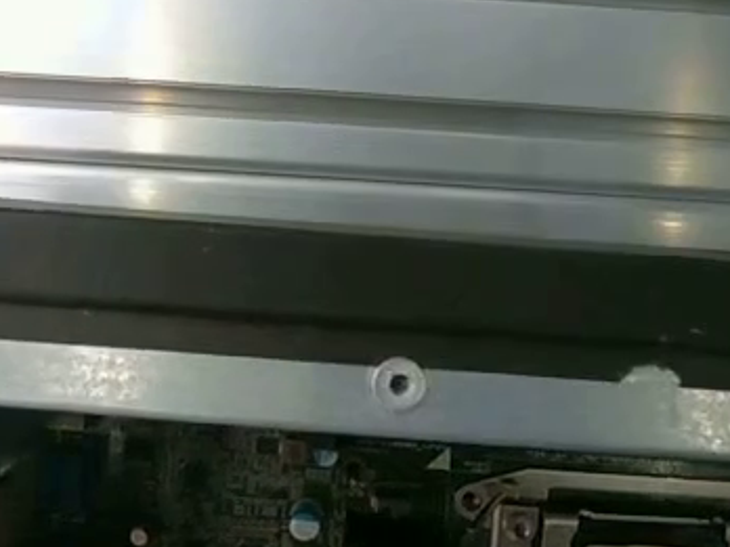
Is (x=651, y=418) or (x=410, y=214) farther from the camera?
(x=410, y=214)

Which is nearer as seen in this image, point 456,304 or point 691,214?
point 456,304

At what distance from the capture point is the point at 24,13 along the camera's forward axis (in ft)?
0.770

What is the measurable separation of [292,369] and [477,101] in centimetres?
18.7

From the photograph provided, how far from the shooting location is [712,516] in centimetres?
23.2

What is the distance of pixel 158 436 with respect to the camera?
231 millimetres

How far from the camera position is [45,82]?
24.1 cm

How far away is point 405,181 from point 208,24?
0.075 m

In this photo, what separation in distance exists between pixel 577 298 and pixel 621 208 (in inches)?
7.39

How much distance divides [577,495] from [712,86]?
12.8 centimetres

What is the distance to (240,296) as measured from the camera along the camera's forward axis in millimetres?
75

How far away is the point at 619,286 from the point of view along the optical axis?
0.076 m

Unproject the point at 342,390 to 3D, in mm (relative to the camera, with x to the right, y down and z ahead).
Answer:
(-2, 11, 77)

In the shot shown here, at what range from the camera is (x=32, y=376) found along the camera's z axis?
77 mm

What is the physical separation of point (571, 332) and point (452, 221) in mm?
177

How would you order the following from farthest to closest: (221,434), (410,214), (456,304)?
(410,214) → (221,434) → (456,304)

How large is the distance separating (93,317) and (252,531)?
170 millimetres

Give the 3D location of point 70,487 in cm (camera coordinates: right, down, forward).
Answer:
(-8.0, 5.8, 22.5)

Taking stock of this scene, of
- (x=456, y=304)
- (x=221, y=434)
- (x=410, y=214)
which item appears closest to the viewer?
(x=456, y=304)

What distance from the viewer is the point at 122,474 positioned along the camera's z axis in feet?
0.759

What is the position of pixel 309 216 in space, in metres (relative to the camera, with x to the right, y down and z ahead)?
(-0.017, -0.017, 0.249)

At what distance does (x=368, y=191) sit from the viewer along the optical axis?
0.824ft

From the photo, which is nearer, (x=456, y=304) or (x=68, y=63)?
(x=456, y=304)
